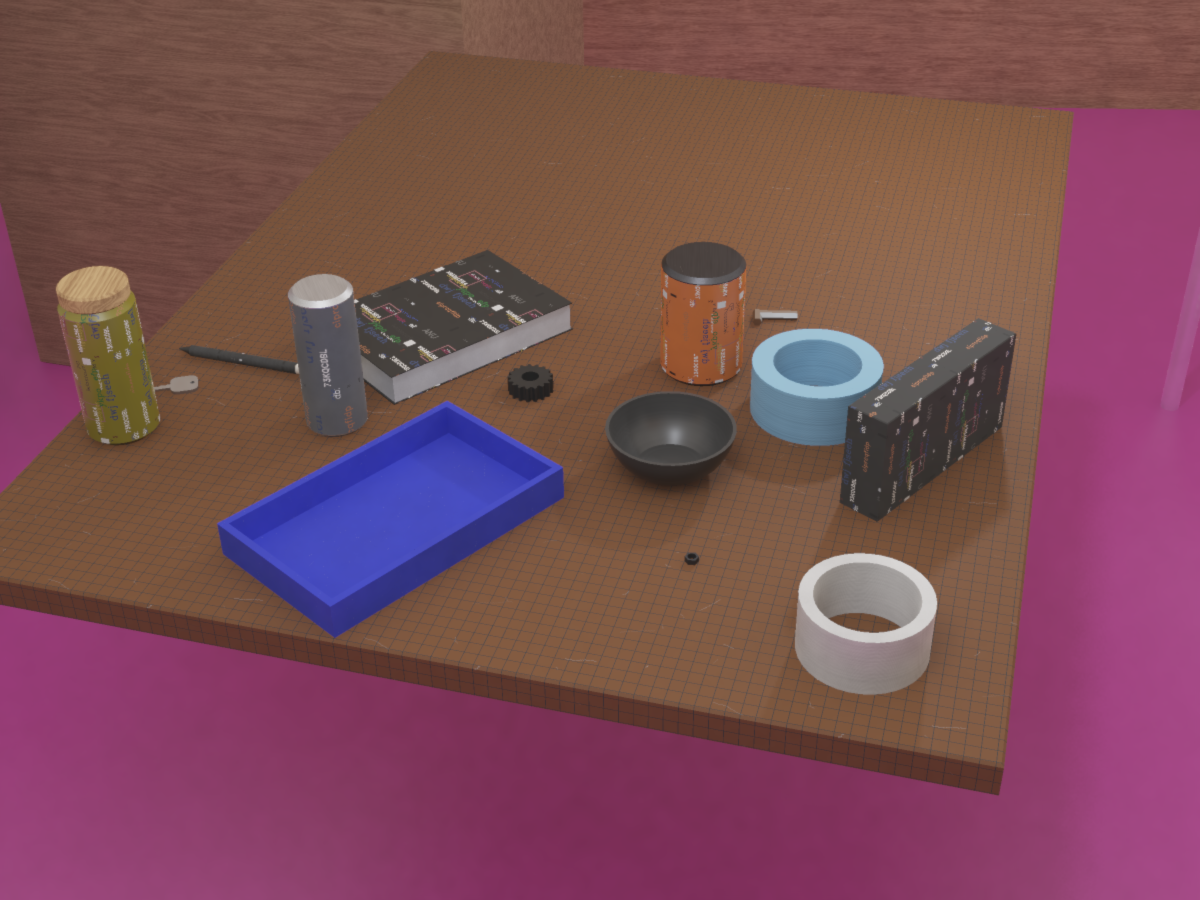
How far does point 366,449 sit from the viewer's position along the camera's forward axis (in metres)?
1.32

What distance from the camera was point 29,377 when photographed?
2659 mm

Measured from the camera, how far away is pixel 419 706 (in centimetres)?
202.0

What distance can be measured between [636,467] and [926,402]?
0.23 metres

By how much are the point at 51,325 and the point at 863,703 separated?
1906 mm

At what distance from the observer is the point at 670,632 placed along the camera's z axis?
1.18 m

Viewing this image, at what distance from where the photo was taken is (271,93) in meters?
2.28

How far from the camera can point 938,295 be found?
1568 millimetres

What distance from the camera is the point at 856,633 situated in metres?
1.10

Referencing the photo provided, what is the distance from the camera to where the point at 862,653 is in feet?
3.61

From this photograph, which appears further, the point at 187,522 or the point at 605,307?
the point at 605,307

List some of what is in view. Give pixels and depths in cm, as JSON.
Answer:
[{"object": "bowl", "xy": [670, 436], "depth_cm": 136.4}, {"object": "can", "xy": [328, 354], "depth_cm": 133.4}]

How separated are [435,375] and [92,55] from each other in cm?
116.8

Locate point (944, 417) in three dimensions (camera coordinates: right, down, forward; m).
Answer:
(0.275, -0.026, 1.291)

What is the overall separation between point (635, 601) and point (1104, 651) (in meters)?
1.09

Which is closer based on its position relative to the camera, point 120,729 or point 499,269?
point 499,269

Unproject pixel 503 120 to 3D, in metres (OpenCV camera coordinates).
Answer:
(-0.115, -0.392, 1.921)
